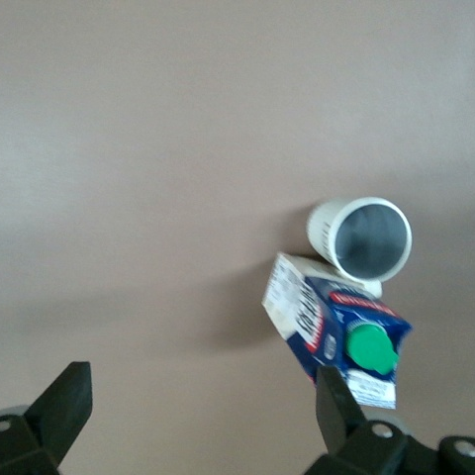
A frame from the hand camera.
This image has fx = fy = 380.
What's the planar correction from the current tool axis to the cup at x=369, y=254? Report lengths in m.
It's 0.169 metres to the right and 0.024 metres up.
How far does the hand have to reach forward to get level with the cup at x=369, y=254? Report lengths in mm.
271 millimetres ahead.
